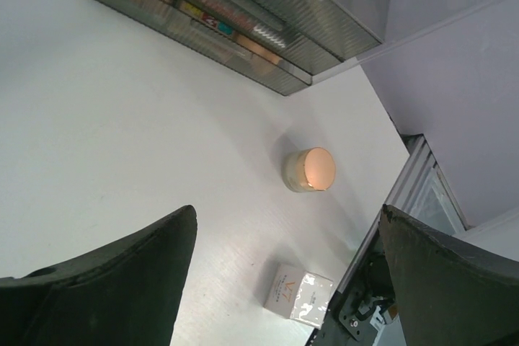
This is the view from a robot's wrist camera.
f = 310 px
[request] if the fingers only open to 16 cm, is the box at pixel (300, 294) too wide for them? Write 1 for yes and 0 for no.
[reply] 0
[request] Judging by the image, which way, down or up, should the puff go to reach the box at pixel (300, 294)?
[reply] Down
